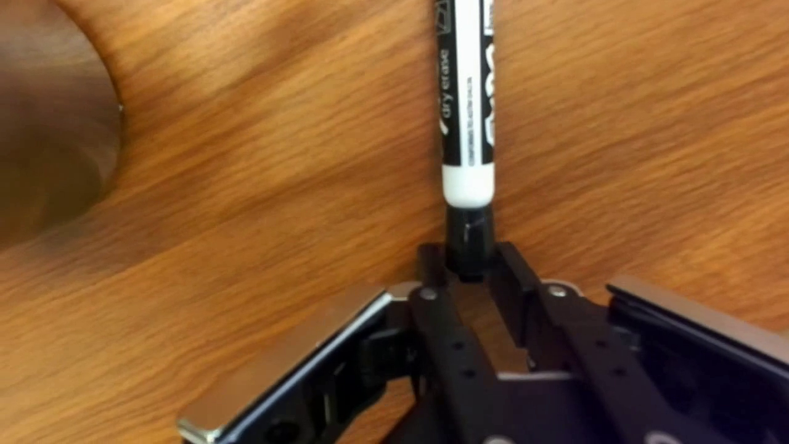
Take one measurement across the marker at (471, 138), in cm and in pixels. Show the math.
Physical size ~ 1.7 cm
Edges: (441, 139), (494, 138)
Size in the image = sqrt((494 - 441)**2 + (139 - 138)**2) = 53 px
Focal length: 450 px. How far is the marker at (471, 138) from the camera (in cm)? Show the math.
Depth = focal length * physical size / size in the image = 450 * 1.7 / 53 = 14.4 cm
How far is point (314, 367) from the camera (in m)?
0.098
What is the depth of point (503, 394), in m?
0.084
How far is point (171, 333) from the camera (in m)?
0.196
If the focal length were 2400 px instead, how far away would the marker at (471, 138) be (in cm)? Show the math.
Depth = focal length * physical size / size in the image = 2400 * 1.7 / 53 = 77.0 cm
